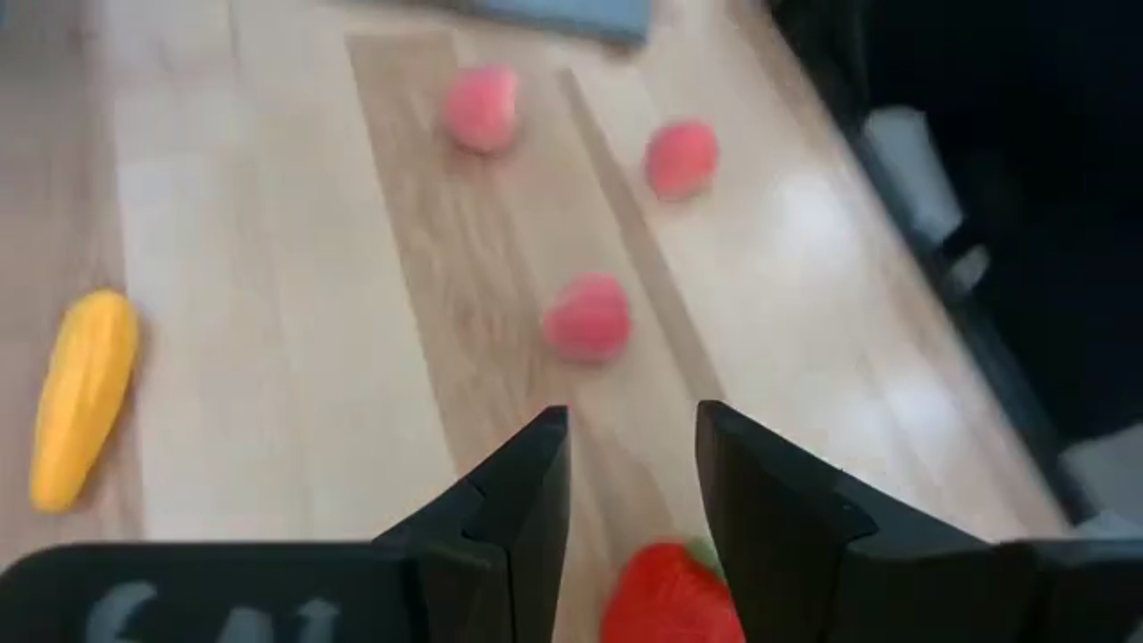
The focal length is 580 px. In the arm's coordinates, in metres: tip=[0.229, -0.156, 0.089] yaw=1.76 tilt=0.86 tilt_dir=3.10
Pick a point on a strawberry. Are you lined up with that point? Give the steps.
Strawberry: at (674, 599)
Where the gripper would land, going straight down: (535, 514)
Offset right in the image ≈ 0.038 m
Offset up in the image ≈ -0.026 m
Image right, in the arm's axes = (cos(yaw), sin(yaw)) = (cos(1.76), sin(1.76)) = (-0.188, 0.982)
Image up, in the arm's axes = (-sin(yaw), cos(yaw)) = (-0.982, -0.188)
Move = offset right * image right + offset up * image up = 0.038 * (-0.188, 0.982) + (-0.026) * (-0.982, -0.188) = (0.018, 0.042) m
Goal = tip + move = (0.229, -0.156) + (0.018, 0.042) = (0.247, -0.114) m
Distance to move = sqrt(0.018^2 + 0.042^2) = 0.046 m
Lined up (within 0.02 m)? 0.046 >= 0.02, so no
